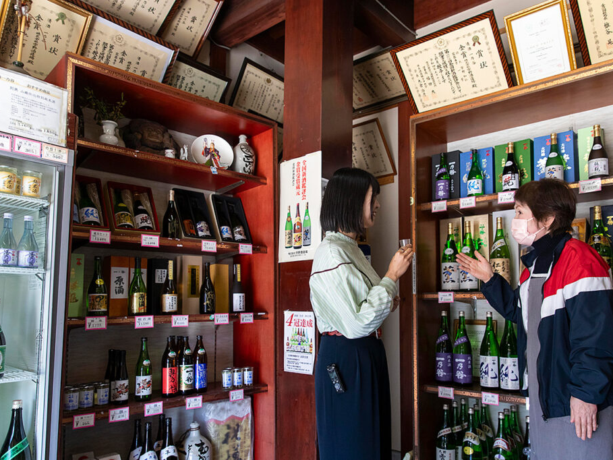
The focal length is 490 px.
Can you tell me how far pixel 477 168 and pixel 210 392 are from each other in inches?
73.4

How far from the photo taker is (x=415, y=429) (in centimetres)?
252

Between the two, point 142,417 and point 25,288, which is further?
point 142,417

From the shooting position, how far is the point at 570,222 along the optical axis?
1904mm

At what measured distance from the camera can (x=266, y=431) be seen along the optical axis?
274 cm

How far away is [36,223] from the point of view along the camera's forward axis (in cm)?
199

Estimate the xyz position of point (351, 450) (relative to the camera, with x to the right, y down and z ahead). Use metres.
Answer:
(0.16, 0.79, 1.76)

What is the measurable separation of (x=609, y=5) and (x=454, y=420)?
2.22 meters

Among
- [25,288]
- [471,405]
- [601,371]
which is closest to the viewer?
[601,371]

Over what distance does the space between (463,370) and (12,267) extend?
83.3 inches

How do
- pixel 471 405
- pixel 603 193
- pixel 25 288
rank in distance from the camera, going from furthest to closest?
1. pixel 471 405
2. pixel 603 193
3. pixel 25 288

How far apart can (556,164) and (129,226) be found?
7.05ft

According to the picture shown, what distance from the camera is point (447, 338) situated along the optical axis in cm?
274

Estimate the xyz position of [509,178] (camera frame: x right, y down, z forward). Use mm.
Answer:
(1033, -263, 2463)

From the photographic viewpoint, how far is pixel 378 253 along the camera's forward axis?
11.4 feet

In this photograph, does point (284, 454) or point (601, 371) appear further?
point (284, 454)

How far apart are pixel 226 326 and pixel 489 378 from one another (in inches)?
62.2

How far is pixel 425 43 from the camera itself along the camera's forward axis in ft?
8.99

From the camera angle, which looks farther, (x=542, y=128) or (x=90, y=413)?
(x=542, y=128)

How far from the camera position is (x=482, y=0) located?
309 cm

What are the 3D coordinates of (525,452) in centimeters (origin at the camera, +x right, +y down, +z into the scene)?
(109, 110, 240)

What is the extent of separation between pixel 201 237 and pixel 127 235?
472 millimetres

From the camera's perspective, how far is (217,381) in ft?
9.80
